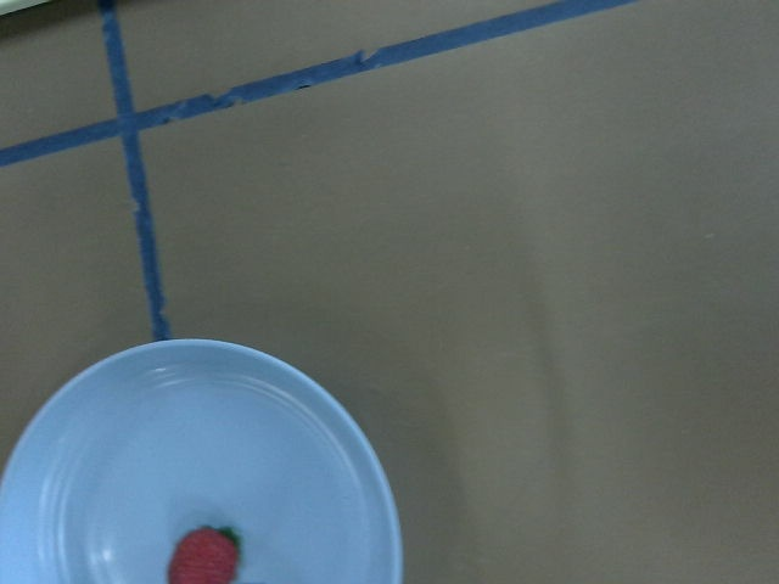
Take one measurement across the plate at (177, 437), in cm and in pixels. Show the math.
Real size ≈ 18.4 cm
Edge pixels: (10, 461), (377, 461)
Size in pixels = 377 - 10 = 367 px
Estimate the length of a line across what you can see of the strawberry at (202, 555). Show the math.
Real size ≈ 3.3 cm
Edge pixels: (173, 555), (237, 555)
Size in pixels = 237 - 173 = 64 px
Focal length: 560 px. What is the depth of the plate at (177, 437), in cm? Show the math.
Distance from the camera = focal length · real size / size in pixels = 560 · 18.4 / 367 = 28.1 cm
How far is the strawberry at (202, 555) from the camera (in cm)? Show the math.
Distance from the camera = focal length · real size / size in pixels = 560 · 3.3 / 64 = 28.9 cm
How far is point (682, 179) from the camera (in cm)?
26.9
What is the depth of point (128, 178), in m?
0.299
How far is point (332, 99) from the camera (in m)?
0.289
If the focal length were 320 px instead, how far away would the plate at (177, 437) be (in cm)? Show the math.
Distance from the camera = focal length · real size / size in pixels = 320 · 18.4 / 367 = 16.0 cm
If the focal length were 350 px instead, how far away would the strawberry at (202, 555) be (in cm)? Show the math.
Distance from the camera = focal length · real size / size in pixels = 350 · 3.3 / 64 = 18.0 cm
